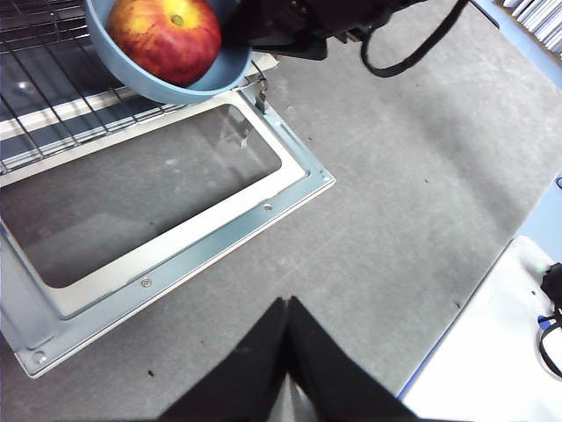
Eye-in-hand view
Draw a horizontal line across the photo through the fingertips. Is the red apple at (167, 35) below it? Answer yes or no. no
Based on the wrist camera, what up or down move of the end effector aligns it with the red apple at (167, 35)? 0.087 metres up
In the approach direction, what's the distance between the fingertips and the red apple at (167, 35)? roughly 0.187 metres
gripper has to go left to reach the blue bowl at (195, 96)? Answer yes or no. yes
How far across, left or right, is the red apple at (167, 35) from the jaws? 0.082 metres left
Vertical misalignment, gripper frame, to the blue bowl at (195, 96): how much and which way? 0.048 metres up
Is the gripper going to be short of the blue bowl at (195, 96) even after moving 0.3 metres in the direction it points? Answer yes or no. no
